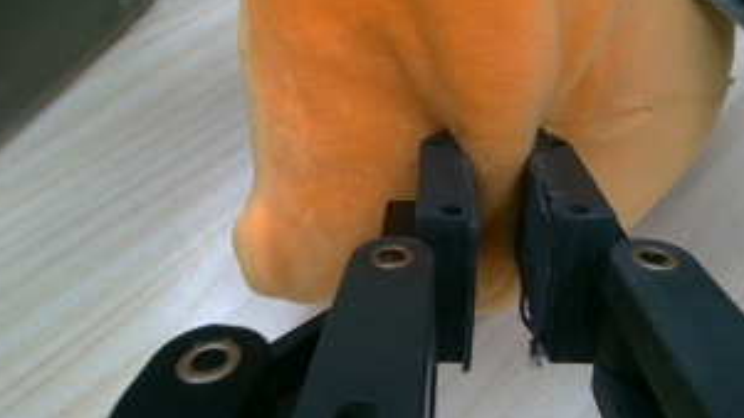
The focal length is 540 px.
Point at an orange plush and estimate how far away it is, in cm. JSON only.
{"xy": [468, 6], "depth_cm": 10.1}
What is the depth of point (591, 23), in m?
0.114
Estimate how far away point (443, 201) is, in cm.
8.0
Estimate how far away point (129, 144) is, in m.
0.184
